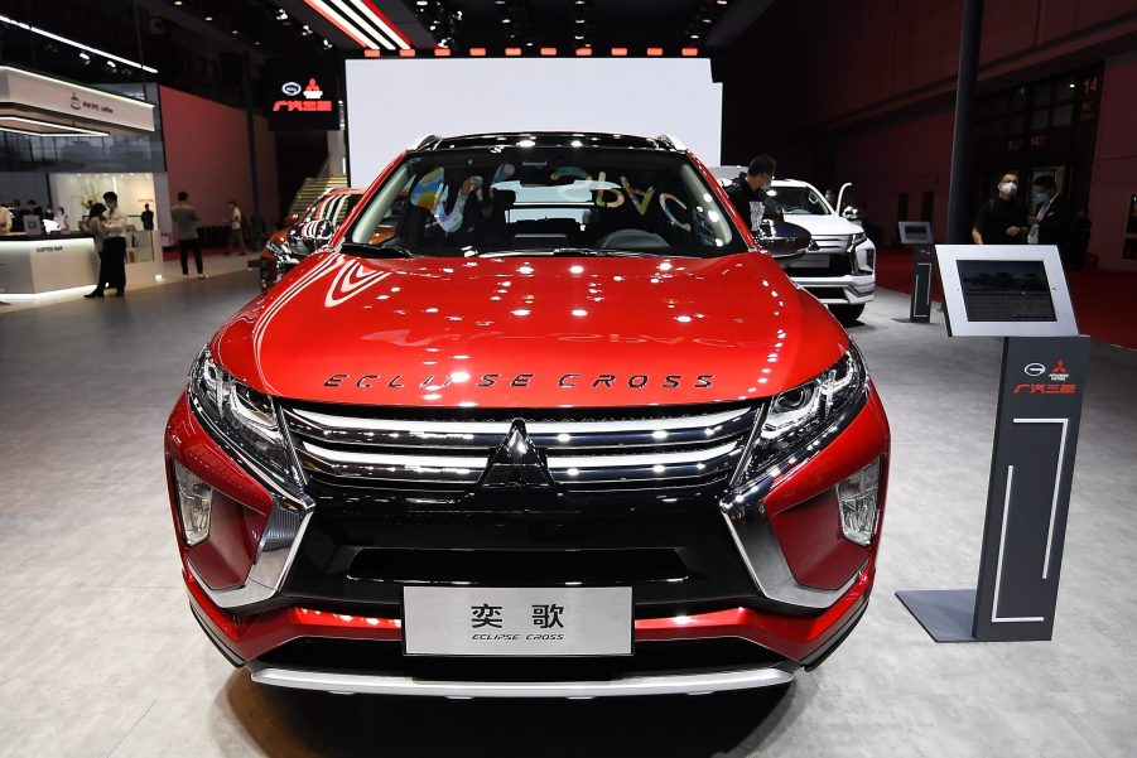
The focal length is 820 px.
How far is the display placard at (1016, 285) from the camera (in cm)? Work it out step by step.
Edges: (941, 290), (1069, 290)
Physical size ≈ 32.4 cm
Apparent size = 1069 − 941 = 128 px
Distance = focal length × physical size ÷ apparent size = 820 × 32.4 ÷ 128 = 207.6 cm
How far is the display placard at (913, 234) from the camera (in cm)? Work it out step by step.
Edges: (898, 233), (932, 233)
Physical size ≈ 35.6 cm
Apparent size = 932 − 898 = 34 px
Distance = focal length × physical size ÷ apparent size = 820 × 35.6 ÷ 34 = 858.6 cm
